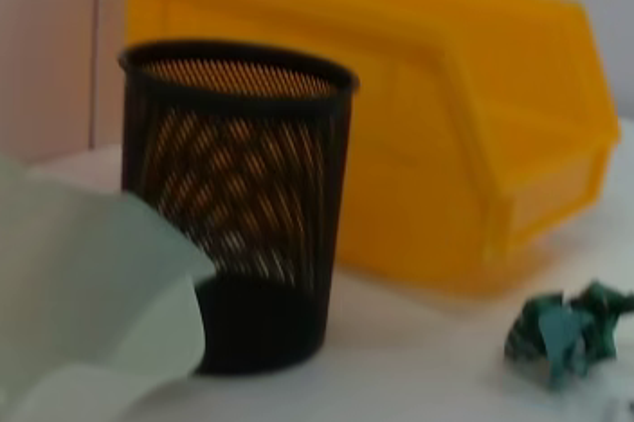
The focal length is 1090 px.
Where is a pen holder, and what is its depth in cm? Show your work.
Pixel: (240, 228)
Opposite edges: (150, 207), (341, 207)
Size in pixels = 341 - 150 = 191 px
True size ~ 6.6 cm
Distance from the camera = focal length * true size / size in pixels = 1090 * 6.6 / 191 = 37.7 cm
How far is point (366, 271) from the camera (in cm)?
49.1
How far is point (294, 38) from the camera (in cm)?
47.2
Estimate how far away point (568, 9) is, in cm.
54.3
